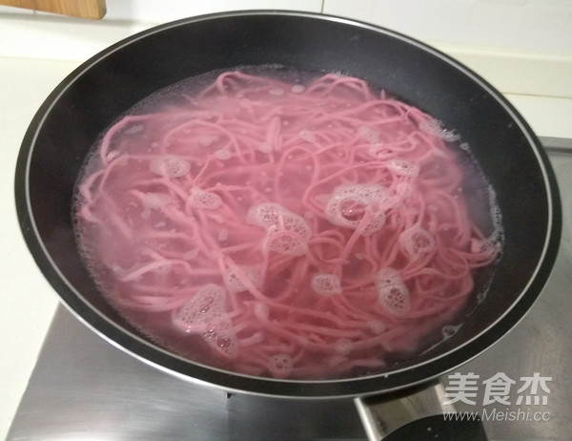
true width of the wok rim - 0.262m
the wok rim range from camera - 0.423m
